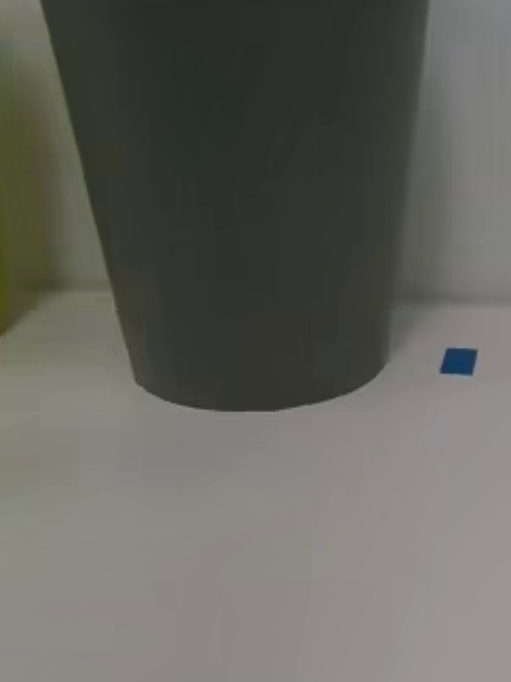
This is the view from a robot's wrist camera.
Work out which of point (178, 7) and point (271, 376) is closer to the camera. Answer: Point (178, 7)
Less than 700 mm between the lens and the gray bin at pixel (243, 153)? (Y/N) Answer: Y
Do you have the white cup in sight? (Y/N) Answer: N
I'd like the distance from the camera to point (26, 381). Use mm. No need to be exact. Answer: 502 mm
